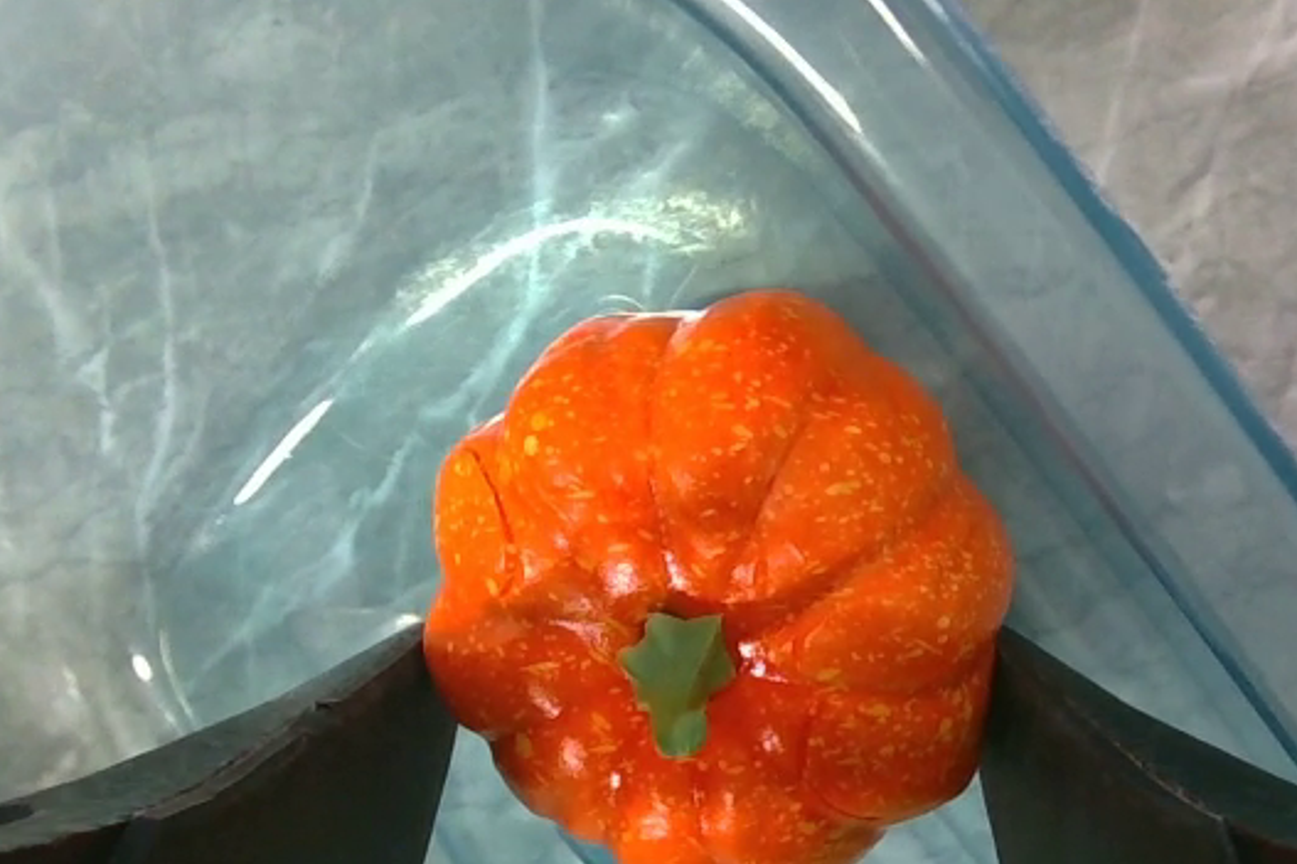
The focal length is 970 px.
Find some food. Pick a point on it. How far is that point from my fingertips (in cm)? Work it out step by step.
Where the fingertips would meet: at (710, 649), depth ~ 14.9 cm
Food: at (722, 601), depth ~ 11.5 cm
Forward = object depth - fingertip depth = 11.5 - 14.9 = -3.4 cm
Right of the fingertips ~ 0.3 cm
Down from the fingertips ~ -1.0 cm
Total distance = sqrt(forward**2 + right**2 + down**2) = sqrt((-3.4)**2 + 0.3**2 + (-1.0)**2) = 3.6 cm
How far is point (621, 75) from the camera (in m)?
0.148
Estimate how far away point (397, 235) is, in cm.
16.6
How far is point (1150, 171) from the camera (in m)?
0.135
